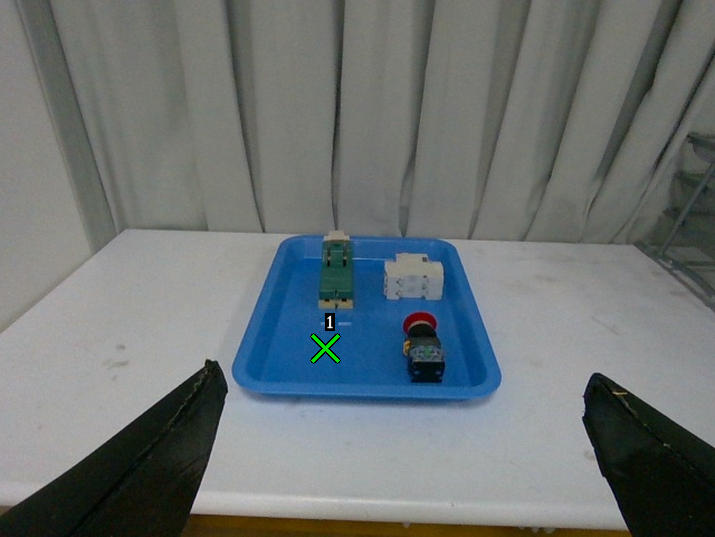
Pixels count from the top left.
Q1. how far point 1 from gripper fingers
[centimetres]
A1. around 41.4 cm

